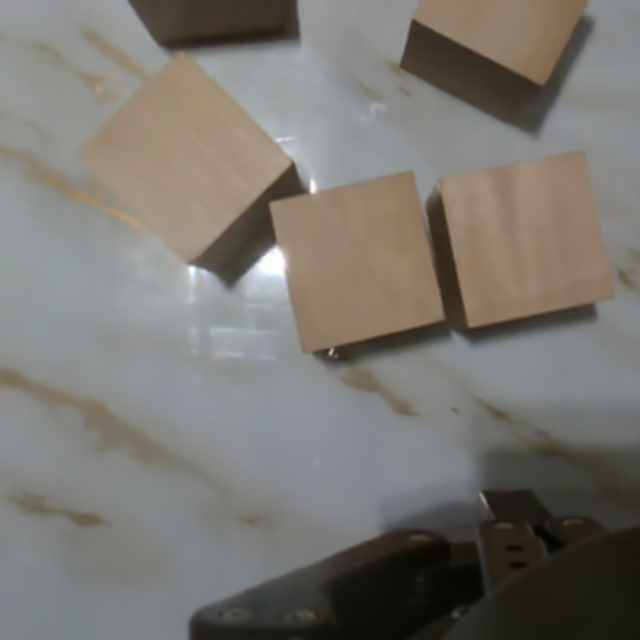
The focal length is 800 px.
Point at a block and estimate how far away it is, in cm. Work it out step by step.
Location: (351, 230)
Edge pixels: (341, 187), (375, 336)
Size in the image = √((375 - 341)² + (336 - 187)²) = 153 px
True size ≈ 5.9 cm
Distance from the camera = focal length × true size / size in the image = 800 × 5.9 / 153 = 30.8 cm
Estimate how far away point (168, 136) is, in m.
0.307
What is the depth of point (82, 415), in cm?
36.2
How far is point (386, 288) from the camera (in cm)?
31.0
